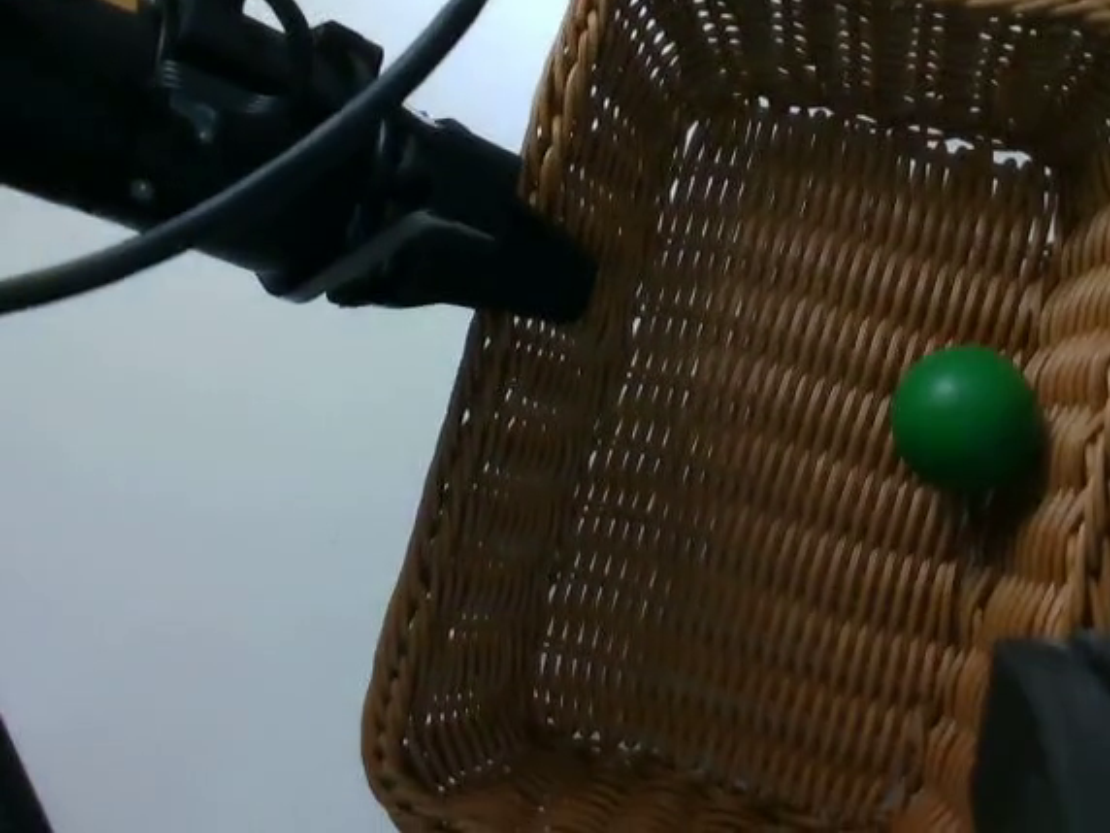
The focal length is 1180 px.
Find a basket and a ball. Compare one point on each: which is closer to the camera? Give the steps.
Basket: pixel (779, 484), depth: about 42.4 cm
Ball: pixel (965, 418), depth: about 36.9 cm
Depths: 36.9 < 42.4
Closer to the camera: ball
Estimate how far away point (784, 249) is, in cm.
43.7
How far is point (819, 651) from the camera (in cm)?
41.0
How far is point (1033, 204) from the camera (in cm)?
41.4
